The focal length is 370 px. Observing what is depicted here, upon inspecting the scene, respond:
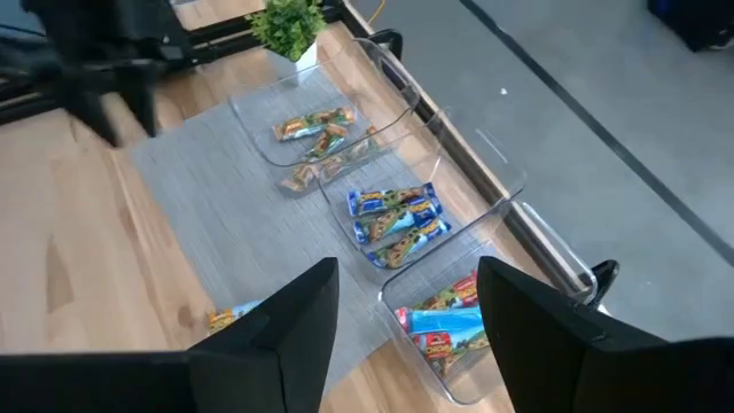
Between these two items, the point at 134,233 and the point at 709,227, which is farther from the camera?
the point at 709,227

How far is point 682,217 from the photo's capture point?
1686 millimetres

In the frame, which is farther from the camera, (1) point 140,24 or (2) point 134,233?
(2) point 134,233

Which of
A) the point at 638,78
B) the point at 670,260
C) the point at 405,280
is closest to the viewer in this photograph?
the point at 405,280

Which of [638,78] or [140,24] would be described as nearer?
[140,24]

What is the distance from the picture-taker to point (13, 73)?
0.988ft

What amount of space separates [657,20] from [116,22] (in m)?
3.121

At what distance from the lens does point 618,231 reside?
5.368ft

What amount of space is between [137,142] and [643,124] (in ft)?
7.507

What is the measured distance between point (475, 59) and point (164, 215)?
2.006m

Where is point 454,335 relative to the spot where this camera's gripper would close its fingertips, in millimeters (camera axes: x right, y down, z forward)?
(89, 138, 346)

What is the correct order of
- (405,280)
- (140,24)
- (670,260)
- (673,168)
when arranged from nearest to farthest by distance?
1. (140,24)
2. (405,280)
3. (670,260)
4. (673,168)

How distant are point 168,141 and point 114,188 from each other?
11.3cm

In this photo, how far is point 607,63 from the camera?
2.170m

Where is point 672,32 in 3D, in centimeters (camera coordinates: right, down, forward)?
(191.5, -111.9, 235.8)

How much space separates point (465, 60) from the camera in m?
2.123

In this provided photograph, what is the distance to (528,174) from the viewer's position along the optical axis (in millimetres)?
1759

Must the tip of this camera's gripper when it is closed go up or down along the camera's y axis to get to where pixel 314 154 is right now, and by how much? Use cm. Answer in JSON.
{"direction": "up", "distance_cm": 10.9}

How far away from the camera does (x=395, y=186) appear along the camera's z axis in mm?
609

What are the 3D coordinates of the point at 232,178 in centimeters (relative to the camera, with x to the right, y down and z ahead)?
(-22.8, -4.7, 60.1)

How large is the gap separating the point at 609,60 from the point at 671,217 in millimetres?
1050

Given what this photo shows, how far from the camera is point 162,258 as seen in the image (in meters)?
0.530

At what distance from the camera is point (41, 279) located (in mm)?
507

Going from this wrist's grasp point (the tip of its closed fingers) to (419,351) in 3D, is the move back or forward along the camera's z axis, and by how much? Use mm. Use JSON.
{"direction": "forward", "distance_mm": 312}

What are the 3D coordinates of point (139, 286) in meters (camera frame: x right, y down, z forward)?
(-0.322, 0.108, 0.510)

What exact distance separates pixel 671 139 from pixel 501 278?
7.885 feet

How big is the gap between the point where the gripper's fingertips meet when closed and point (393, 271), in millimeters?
437
